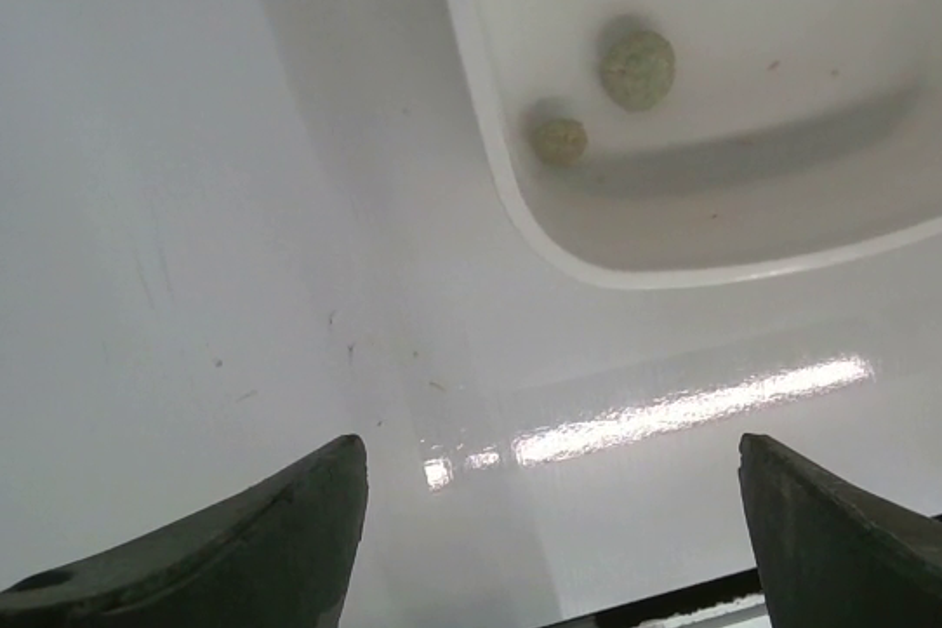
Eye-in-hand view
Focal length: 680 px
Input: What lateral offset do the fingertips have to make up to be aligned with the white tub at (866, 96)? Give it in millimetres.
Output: Right by 166 millimetres
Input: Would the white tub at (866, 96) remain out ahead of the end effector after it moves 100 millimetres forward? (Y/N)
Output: Y
